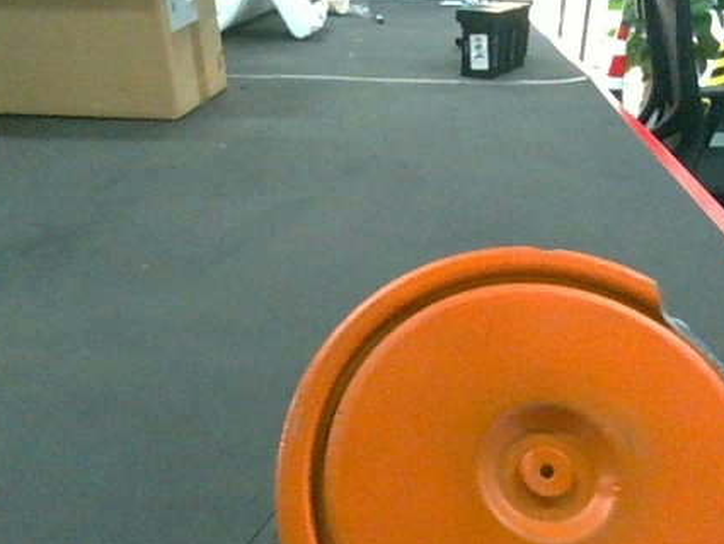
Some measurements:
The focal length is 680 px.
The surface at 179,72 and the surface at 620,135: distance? ~0.737 m
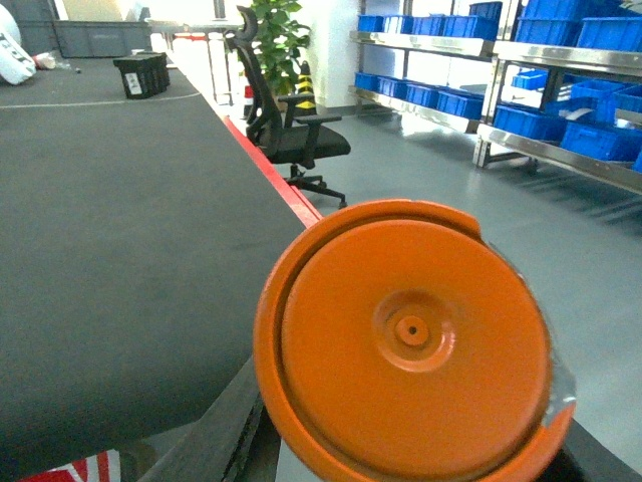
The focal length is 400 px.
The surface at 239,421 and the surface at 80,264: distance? ~0.555 m
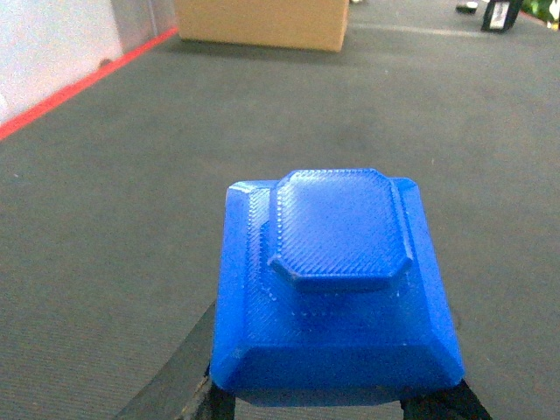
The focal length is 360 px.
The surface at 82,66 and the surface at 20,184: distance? ~0.440 m
